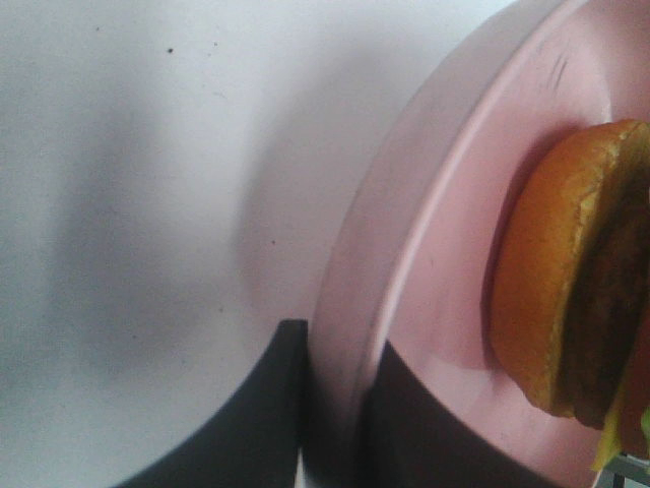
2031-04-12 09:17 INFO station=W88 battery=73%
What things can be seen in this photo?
A burger in a pink dish, a pale speckled surface, and the dark gripper fingers at the bottom edge.
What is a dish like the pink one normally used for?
It is normally used for holding or serving food.
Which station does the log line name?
The log line names station W88.
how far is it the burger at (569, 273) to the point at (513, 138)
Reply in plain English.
Best guess: 4.0 centimetres.
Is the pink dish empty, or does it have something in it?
It has something in it
